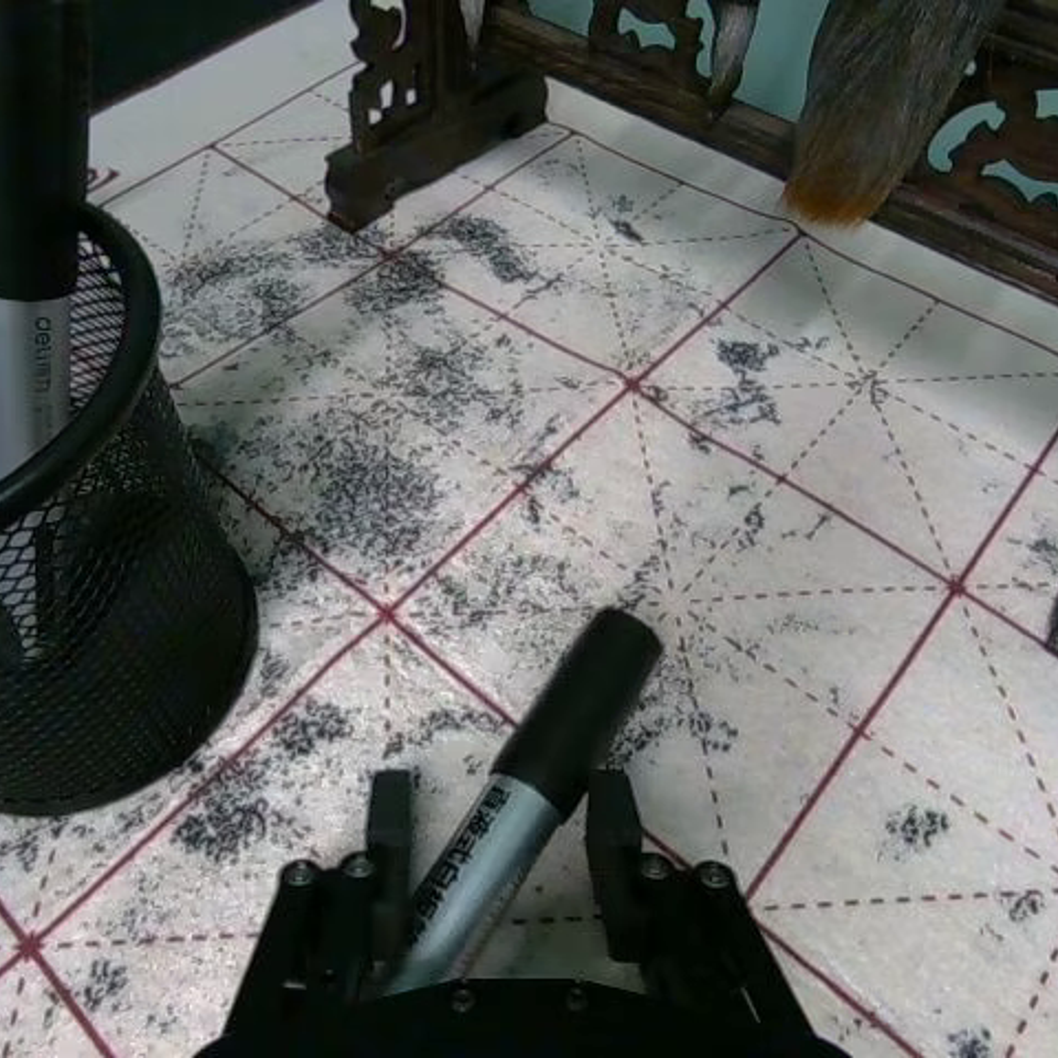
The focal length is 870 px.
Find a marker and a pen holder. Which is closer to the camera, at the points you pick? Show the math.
Marker: pixel (560, 743), depth ≈ 17.7 cm
Pen holder: pixel (40, 633), depth ≈ 13.9 cm
Compare the depths: 13.9 < 17.7
Closer: pen holder
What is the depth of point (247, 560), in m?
0.222
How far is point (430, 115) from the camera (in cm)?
29.8
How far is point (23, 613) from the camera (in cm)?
13.3
